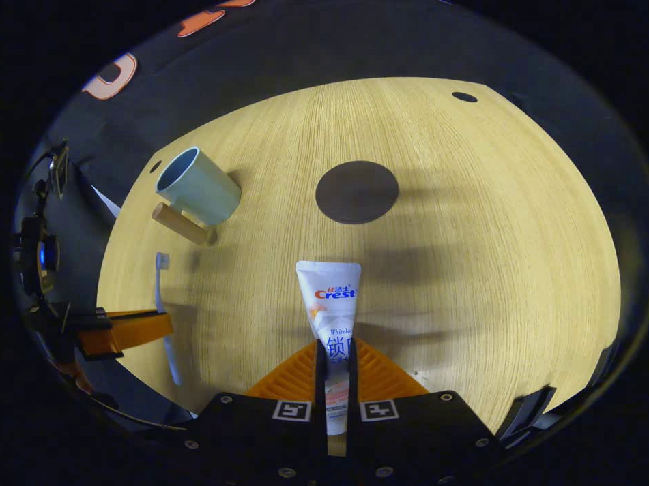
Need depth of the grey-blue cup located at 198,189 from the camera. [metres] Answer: 0.185
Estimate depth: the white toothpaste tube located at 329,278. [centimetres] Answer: 14.5
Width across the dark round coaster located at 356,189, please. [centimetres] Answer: 8.0
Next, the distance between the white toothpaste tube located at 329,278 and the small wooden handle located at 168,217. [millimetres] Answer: 161
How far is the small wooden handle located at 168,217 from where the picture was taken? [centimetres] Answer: 16.1
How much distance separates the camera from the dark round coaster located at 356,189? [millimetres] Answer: 202
